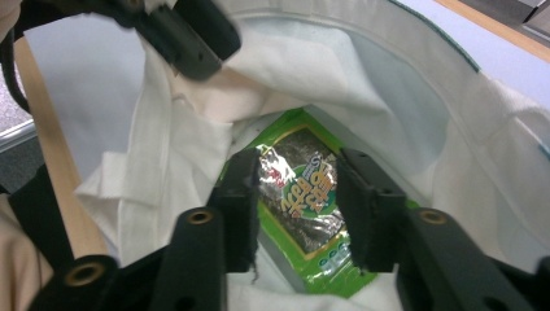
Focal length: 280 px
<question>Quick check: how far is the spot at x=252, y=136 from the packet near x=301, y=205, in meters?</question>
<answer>0.095</answer>
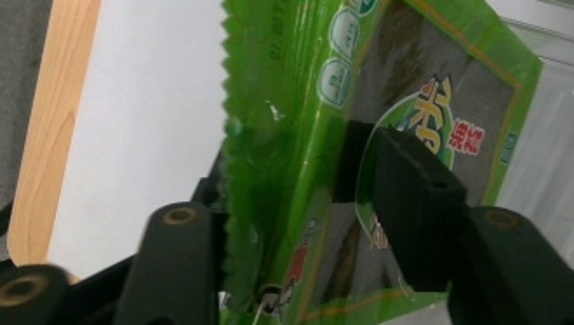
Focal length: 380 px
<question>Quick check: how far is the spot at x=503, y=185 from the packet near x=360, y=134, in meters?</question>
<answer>0.116</answer>
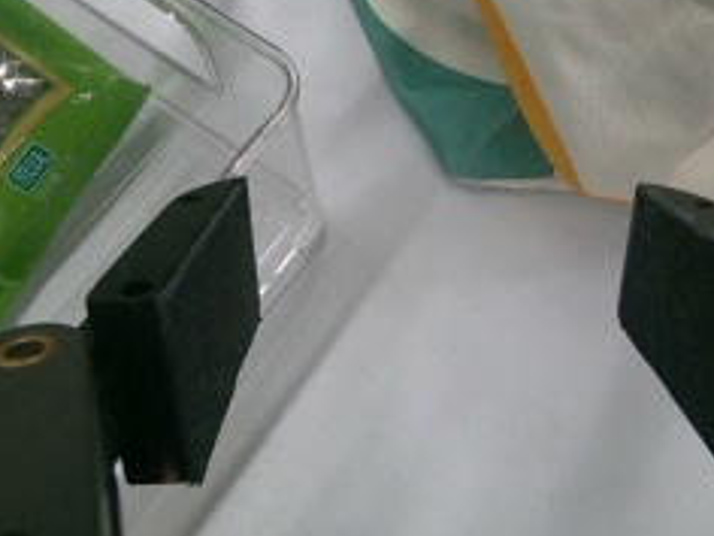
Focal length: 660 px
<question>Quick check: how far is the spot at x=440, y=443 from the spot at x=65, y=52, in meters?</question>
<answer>0.152</answer>
